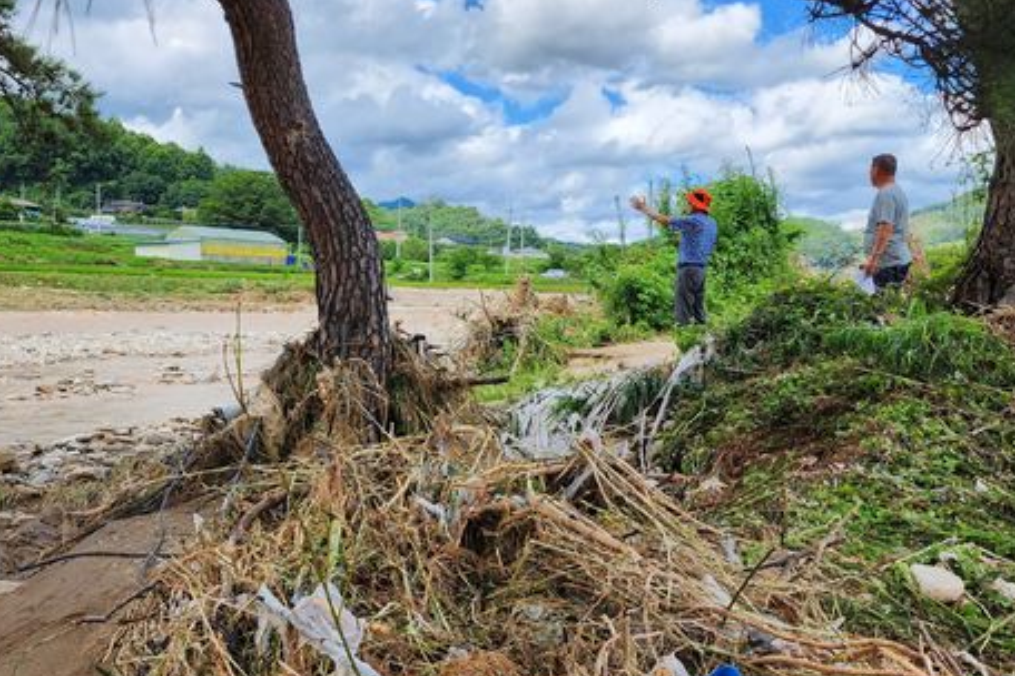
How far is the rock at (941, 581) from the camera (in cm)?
246.5
